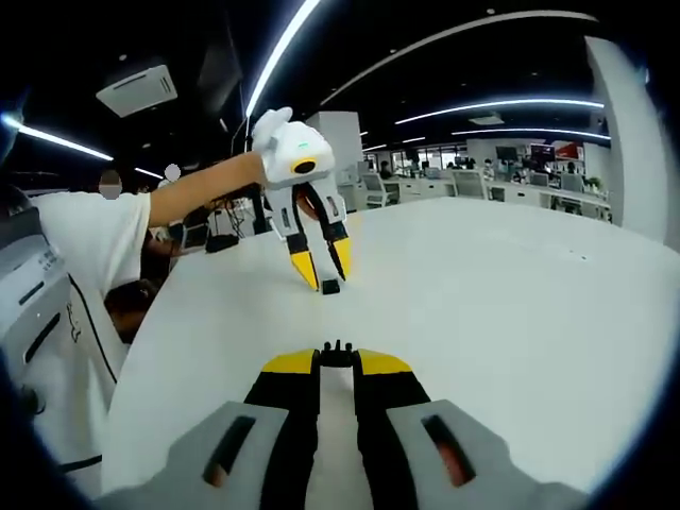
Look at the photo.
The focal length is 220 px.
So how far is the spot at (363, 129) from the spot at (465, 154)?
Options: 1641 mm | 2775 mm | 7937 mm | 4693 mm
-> 2775 mm
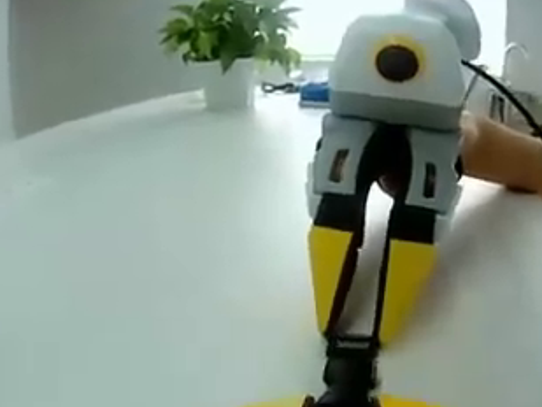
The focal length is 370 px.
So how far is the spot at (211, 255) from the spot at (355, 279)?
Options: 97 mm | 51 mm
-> 97 mm
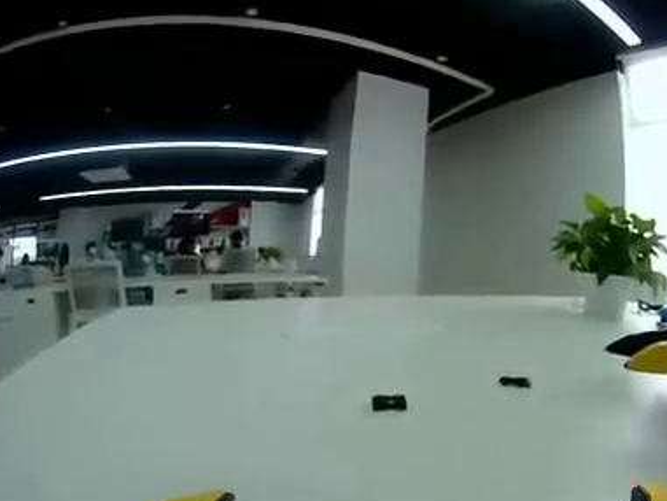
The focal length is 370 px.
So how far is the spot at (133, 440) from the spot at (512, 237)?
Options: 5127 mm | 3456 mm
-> 3456 mm
